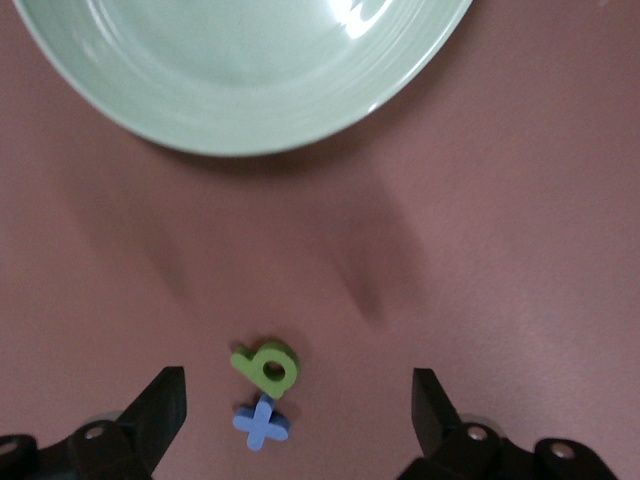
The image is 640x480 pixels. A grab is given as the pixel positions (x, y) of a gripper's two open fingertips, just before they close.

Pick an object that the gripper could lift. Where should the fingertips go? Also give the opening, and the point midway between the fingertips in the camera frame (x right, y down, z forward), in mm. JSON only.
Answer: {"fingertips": [[220, 331], [314, 392]], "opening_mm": 57, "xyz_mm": [-29, 60, 198]}

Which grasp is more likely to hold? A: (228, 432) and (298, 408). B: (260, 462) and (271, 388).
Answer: A

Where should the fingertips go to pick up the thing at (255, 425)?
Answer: [[226, 435], [299, 404]]

